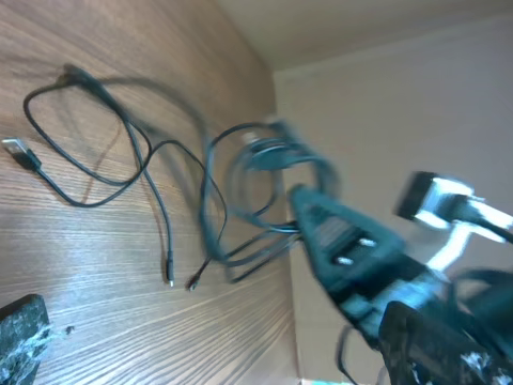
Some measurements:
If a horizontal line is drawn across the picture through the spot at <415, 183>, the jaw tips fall below it.
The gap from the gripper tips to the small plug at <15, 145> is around 23 cm.
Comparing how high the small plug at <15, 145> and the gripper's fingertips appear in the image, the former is higher.
